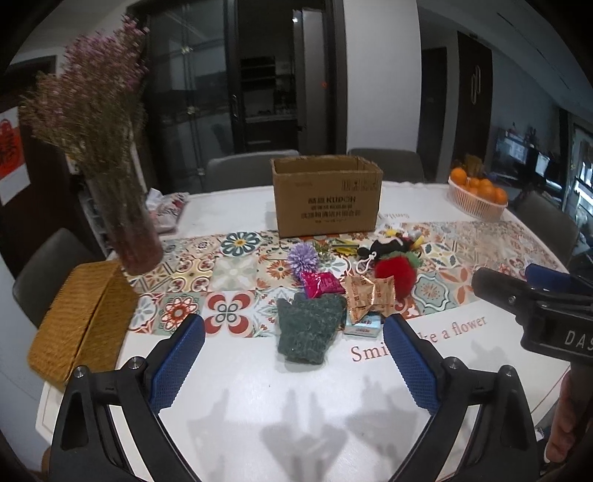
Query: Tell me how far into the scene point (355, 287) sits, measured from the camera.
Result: 312 mm
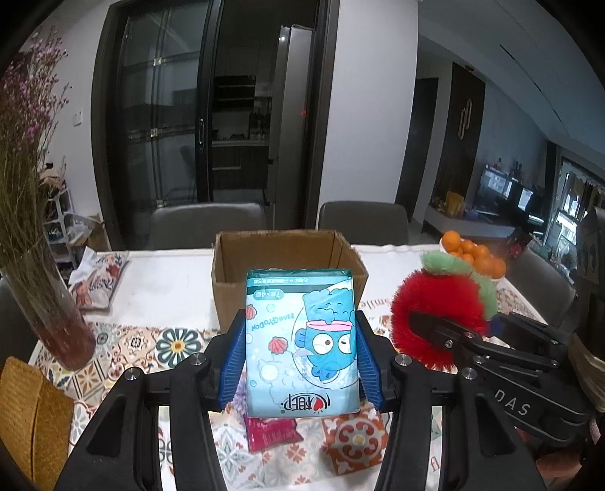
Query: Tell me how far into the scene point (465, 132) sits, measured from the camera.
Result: 2001 mm
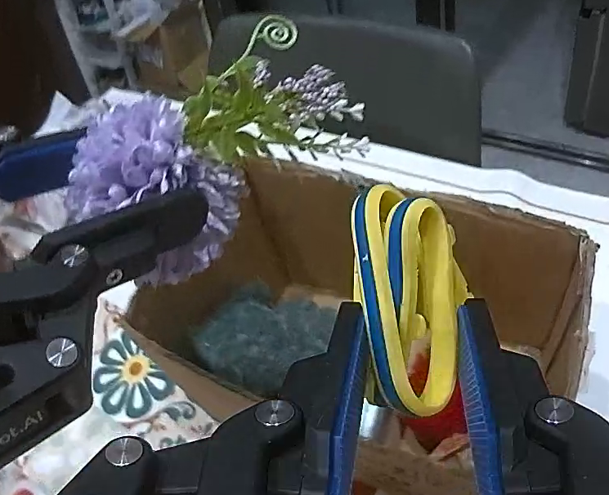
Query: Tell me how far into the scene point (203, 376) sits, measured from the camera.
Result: 239 mm
